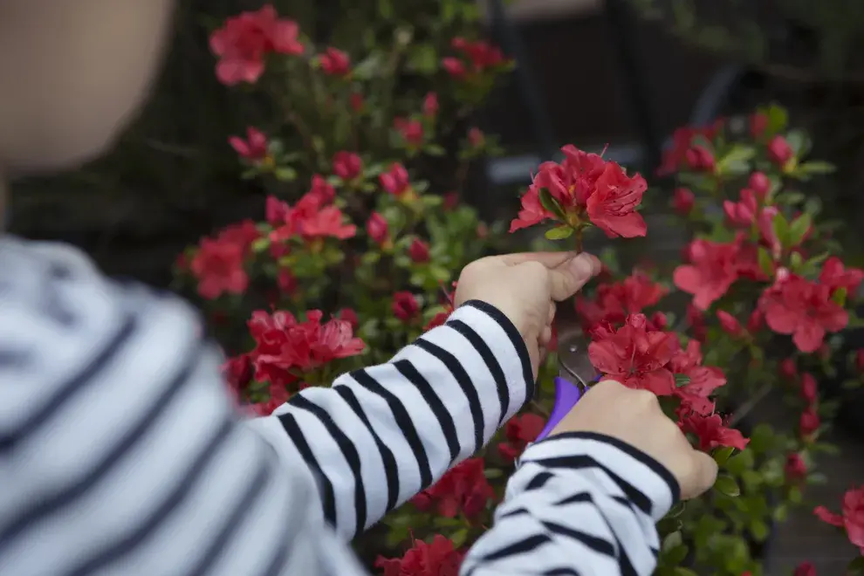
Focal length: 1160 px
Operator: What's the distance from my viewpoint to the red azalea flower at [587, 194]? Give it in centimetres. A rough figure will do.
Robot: Around 66 centimetres
